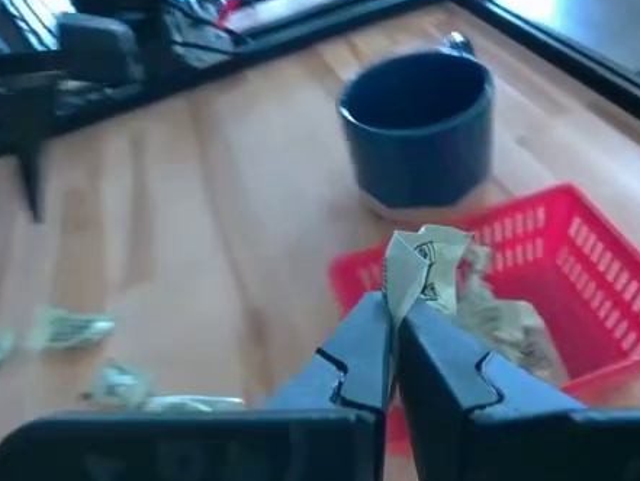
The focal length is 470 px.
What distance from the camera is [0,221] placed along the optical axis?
473 mm

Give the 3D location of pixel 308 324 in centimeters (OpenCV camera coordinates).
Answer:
(-0.7, 5.5, 31.1)

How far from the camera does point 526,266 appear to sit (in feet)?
0.961

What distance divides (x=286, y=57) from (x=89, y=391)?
17.03 inches

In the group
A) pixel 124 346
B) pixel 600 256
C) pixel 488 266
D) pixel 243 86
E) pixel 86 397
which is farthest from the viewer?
pixel 243 86

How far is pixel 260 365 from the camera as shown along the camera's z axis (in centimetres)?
30.0

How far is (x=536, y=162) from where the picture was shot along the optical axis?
364 millimetres

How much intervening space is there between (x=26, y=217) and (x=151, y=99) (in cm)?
19.6

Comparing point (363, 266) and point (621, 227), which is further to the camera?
point (621, 227)

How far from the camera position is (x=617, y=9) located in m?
2.043

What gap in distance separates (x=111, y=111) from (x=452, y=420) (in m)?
0.595

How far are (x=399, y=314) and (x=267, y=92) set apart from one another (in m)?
0.481

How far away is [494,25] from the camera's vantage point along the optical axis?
522mm

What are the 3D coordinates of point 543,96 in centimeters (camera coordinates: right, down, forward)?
(20.6, -13.2, 41.8)

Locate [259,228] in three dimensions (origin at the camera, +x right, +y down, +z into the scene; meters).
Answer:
(-0.048, -0.009, 0.384)

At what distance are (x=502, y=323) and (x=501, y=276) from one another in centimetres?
5.7

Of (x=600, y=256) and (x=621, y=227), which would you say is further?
(x=621, y=227)

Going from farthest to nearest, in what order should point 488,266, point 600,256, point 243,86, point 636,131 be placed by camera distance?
point 243,86 > point 636,131 > point 488,266 > point 600,256

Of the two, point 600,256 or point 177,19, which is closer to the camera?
point 600,256

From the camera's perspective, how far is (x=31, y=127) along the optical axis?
0.879 feet

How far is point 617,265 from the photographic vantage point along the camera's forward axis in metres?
0.238

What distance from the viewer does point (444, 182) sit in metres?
0.310

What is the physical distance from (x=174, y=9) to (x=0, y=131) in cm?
24.6
